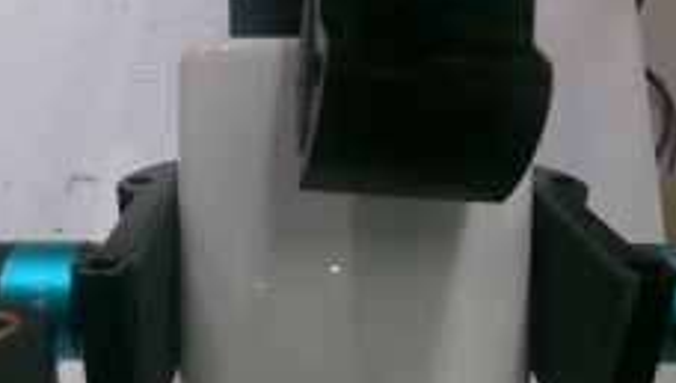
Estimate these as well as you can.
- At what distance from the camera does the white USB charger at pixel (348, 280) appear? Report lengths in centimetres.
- Around 9 cm.
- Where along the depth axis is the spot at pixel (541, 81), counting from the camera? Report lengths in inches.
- Around 3 in.
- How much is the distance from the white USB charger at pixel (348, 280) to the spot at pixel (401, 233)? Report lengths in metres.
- Around 0.01 m.
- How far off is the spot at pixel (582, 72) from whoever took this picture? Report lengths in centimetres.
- Around 29 cm.
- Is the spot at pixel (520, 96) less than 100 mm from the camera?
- Yes.
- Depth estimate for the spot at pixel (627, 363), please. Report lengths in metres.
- Around 0.08 m.
